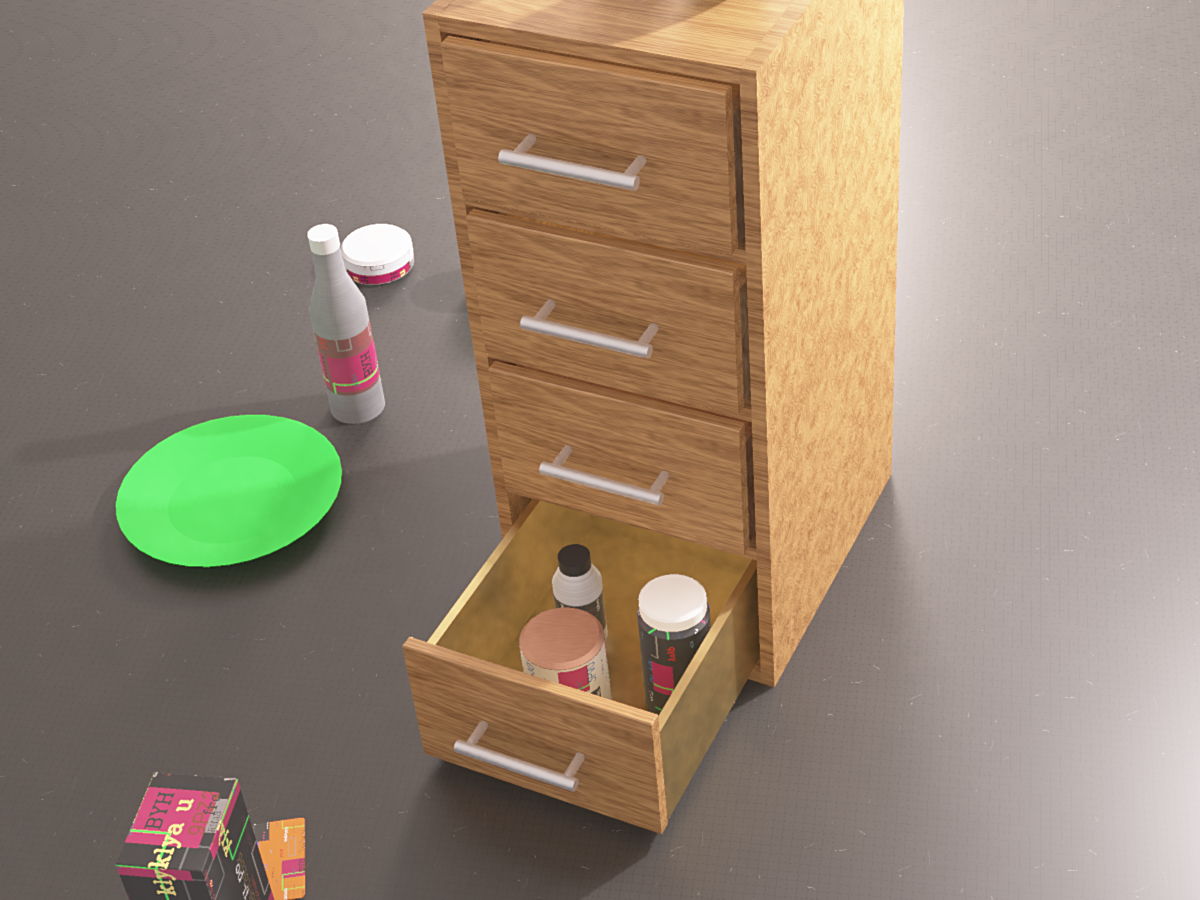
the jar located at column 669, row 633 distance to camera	1.67 m
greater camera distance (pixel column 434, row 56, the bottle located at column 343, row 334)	the bottle located at column 343, row 334
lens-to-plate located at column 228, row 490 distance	2.06 m
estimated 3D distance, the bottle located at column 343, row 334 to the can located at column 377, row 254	0.28 m
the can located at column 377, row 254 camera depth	2.31 m
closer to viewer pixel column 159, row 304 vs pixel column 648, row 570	pixel column 648, row 570
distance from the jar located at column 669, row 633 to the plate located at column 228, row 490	0.60 m
